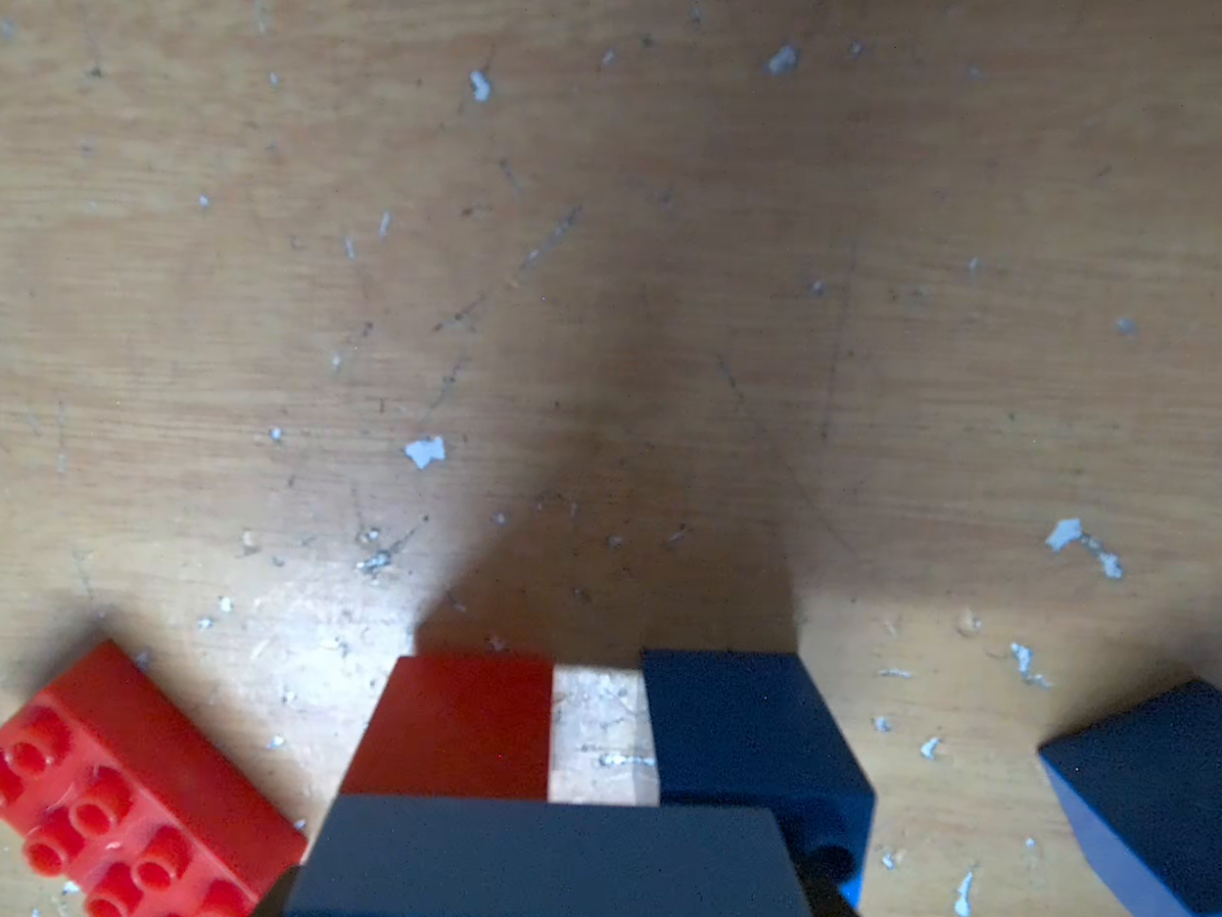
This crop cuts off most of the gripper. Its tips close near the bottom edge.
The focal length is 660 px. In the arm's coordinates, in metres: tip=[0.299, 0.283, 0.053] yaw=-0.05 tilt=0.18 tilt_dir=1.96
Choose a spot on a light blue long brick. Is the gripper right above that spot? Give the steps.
Light blue long brick: at (549, 855)
Spot straight below the gripper: (526, 898)
Gap right in the picture ≈ 0.004 m
Gap up in the picture ≈ 0.020 m
Picture right, in the arm's axes = (cos(yaw), sin(yaw)) = (cos(-0.05), sin(-0.05)) = (0.999, -0.050)
Picture up, in the arm's axes = (-sin(yaw), cos(yaw)) = (0.050, 0.999)
Move = gap right * picture right + gap up * picture up = 0.004 * (0.999, -0.050) + 0.020 * (0.050, 0.999) = (0.005, 0.020) m
Goal = tip + move = (0.299, 0.283) + (0.005, 0.020) = (0.304, 0.303) m
Length of the move = sqrt(0.005^2 + 0.020^2) = 0.021 m
Lined up (within 0.02 m)? 0.021 >= 0.02, so no
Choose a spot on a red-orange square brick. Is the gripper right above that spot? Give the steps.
Red-orange square brick: at (453, 728)
Spot straight below the gripper: (526, 898)
Gap right in the picture ≈ -0.014 m
Gap up in the picture ≈ 0.011 m
Picture right, in the arm's axes = (cos(yaw), sin(yaw)) = (cos(-0.05), sin(-0.05)) = (0.999, -0.050)
Picture up, in the arm's axes = (-sin(yaw), cos(yaw)) = (0.050, 0.999)
Move = gap right * picture right + gap up * picture up = -0.014 * (0.999, -0.050) + 0.011 * (0.050, 0.999) = (-0.013, 0.012) m
Goal = tip + move = (0.299, 0.283) + (-0.013, 0.012) = (0.286, 0.295) m
Length of the move = sqrt((-0.013)^2 + 0.012^2) = 0.018 m
Lined up (within 0.02 m)? 0.018 < 0.02, so yes
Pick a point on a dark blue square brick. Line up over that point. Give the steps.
Dark blue square brick: at (741, 732)
Spot straight below the gripper: (526, 898)
Gap right in the picture ≈ 0.033 m
Gap up in the picture ≈ 0.016 m
Picture right, in the arm's axes = (cos(yaw), sin(yaw)) = (cos(-0.05), sin(-0.05)) = (0.999, -0.050)
Picture up, in the arm's axes = (-sin(yaw), cos(yaw)) = (0.050, 0.999)
Move = gap right * picture right + gap up * picture up = 0.033 * (0.999, -0.050) + 0.016 * (0.050, 0.999) = (0.034, 0.014) m
Goal = tip + move = (0.299, 0.283) + (0.034, 0.014) = (0.333, 0.297) m
Length of the move = sqrt(0.034^2 + 0.014^2) = 0.037 m
Lined up before moving (within 0.02 m)? 0.037 >= 0.02, so no
